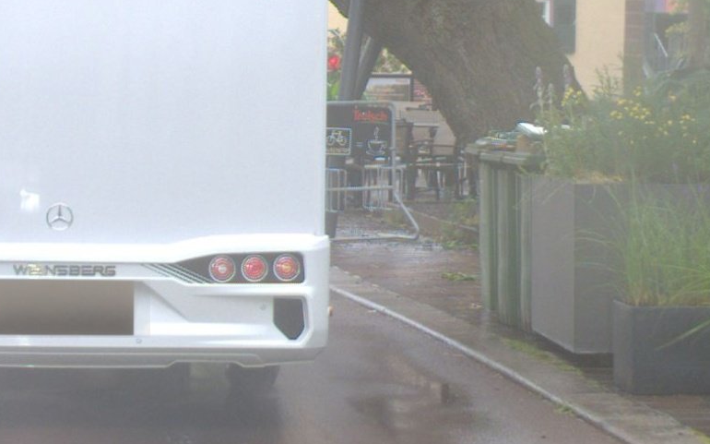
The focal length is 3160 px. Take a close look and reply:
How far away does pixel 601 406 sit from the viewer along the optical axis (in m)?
14.1

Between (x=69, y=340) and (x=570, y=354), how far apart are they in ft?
13.6

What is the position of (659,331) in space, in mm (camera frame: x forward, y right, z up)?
(14242, 1366, -489)

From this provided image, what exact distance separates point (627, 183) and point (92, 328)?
12.4 ft

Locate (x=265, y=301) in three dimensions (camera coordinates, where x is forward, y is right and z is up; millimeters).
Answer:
(12826, -366, -320)

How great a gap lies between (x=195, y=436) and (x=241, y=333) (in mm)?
1989

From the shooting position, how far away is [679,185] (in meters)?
15.6

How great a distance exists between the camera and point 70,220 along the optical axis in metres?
12.8

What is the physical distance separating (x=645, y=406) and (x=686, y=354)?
49cm

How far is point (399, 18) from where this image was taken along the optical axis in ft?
85.2

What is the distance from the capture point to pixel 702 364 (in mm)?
14332

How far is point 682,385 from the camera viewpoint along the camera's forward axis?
1425cm

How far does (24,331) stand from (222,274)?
2.73 feet

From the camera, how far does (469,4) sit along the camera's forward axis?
2554cm

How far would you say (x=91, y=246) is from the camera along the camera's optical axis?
12775 mm

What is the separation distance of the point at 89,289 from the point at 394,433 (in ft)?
4.55

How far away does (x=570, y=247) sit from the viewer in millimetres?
16392

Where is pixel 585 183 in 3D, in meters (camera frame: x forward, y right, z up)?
(15.91, 1.16, 0.20)
